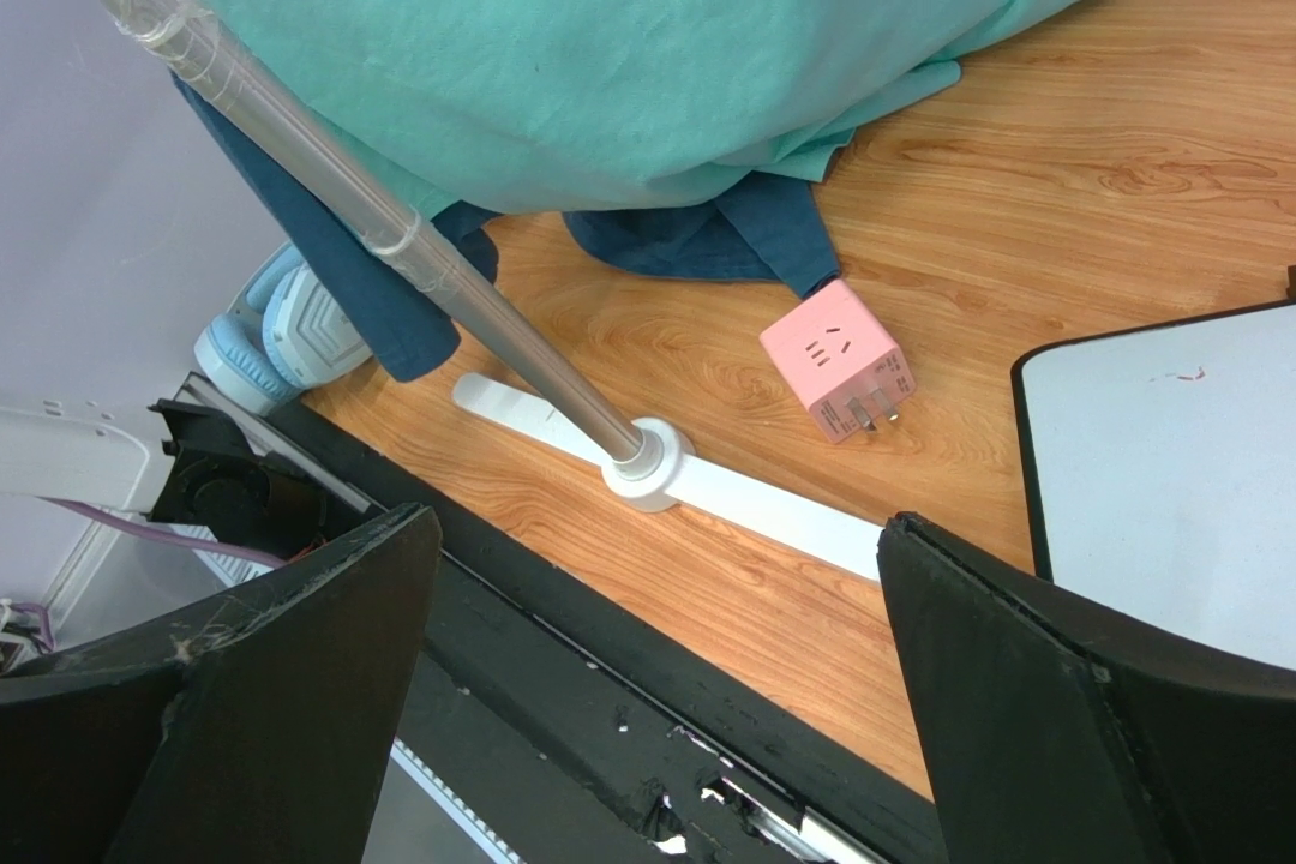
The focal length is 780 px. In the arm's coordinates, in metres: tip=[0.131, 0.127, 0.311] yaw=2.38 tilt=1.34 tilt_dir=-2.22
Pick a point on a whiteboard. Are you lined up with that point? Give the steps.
Whiteboard: at (1233, 487)
Where the gripper would land if lowered vertically: (911, 683)
Offset right in the picture ≈ 0.138 m
Offset up in the picture ≈ 0.050 m
Picture right, in the arm's axes = (cos(yaw), sin(yaw)) = (cos(2.38), sin(2.38)) = (-0.724, 0.690)
Picture up, in the arm's axes = (-sin(yaw), cos(yaw)) = (-0.690, -0.724)
Move = offset right × picture right + offset up × picture up = 0.138 × (-0.724, 0.690) + 0.050 × (-0.690, -0.724) = (-0.134, 0.059) m
New position = tip + move = (0.131, 0.127) + (-0.134, 0.059) = (-0.003, 0.186) m
Distance to move = √((-0.134)² + 0.059²) = 0.146 m
Lined up (within 0.02 m)? 0.146 ≥ 0.02, so no
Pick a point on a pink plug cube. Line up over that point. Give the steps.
Pink plug cube: at (834, 381)
Where the gripper would land if lowered vertically: (911, 683)
Offset right in the picture ≈ -0.010 m
Offset up in the picture ≈ 0.151 m
Picture right, in the arm's axes = (cos(yaw), sin(yaw)) = (cos(2.38), sin(2.38)) = (-0.724, 0.690)
Picture up, in the arm's axes = (-sin(yaw), cos(yaw)) = (-0.690, -0.724)
Move = offset right × picture right + offset up × picture up = -0.010 × (-0.724, 0.690) + 0.151 × (-0.690, -0.724) = (-0.097, -0.116) m
New position = tip + move = (0.131, 0.127) + (-0.097, -0.116) = (0.034, 0.011) m
Distance to move = √((-0.097)² + (-0.116)²) = 0.151 m
Lined up before the move (within 0.02 m)? 0.151 ≥ 0.02, so no
